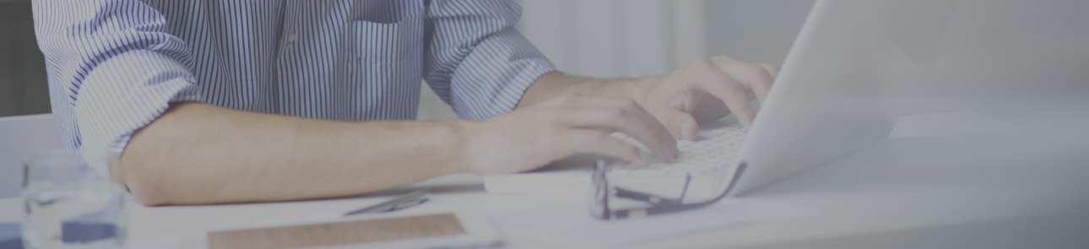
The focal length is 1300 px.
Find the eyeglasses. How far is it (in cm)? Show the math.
Pixel: (653, 201)
Edge pixels: (590, 198), (725, 196)
Span in pixels = sqrt((725 - 590)**2 + (198 - 196)**2) = 135 px
Actual span ~ 12.0 cm
Depth = focal length * actual span / span in pixels = 1300 * 12.0 / 135 = 115.6 cm
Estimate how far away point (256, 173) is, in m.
1.376
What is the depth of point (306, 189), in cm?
136.6
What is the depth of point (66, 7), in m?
1.542
